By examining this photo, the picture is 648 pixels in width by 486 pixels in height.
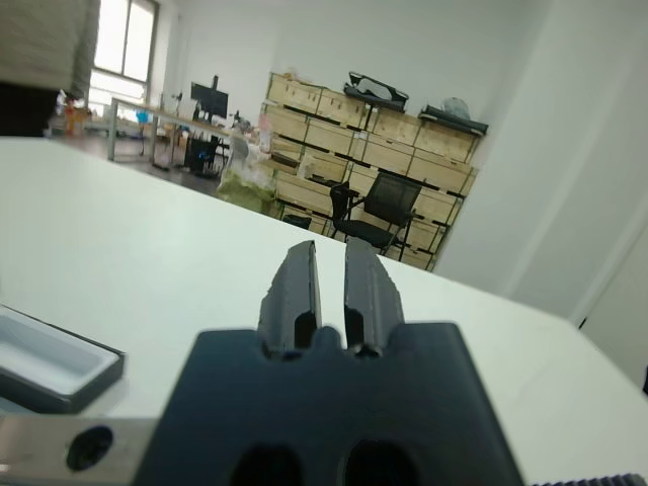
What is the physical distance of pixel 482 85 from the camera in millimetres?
2823

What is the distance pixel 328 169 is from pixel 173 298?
276.4cm

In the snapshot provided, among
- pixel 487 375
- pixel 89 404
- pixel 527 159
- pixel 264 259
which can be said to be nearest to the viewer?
pixel 89 404

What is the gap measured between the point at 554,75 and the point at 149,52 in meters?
4.869

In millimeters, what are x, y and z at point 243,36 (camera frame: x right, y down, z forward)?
(-1021, -2506, 3354)

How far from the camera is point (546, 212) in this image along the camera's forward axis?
2326 millimetres

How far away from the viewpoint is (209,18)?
3.432 m

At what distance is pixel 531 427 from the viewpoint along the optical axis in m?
0.310

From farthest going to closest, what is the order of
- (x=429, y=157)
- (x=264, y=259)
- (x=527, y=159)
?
1. (x=429, y=157)
2. (x=527, y=159)
3. (x=264, y=259)

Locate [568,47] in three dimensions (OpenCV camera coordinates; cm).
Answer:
(168.0, -152.8, 209.3)

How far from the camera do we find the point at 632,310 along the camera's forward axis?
2.003 metres

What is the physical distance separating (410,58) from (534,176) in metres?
1.637

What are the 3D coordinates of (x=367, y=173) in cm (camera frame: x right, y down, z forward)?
(31.1, -82.2, 285.9)

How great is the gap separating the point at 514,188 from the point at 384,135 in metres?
1.233

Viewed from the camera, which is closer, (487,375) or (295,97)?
(487,375)

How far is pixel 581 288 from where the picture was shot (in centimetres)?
233.6

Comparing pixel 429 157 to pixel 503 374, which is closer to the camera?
pixel 503 374

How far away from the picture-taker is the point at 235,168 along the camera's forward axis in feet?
8.759

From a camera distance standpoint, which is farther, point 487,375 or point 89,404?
point 487,375

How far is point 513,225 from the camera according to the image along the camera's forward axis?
2.427 m

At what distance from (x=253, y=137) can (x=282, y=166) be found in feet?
1.379

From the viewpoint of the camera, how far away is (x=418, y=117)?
2779 mm

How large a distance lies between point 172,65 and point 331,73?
6.956ft
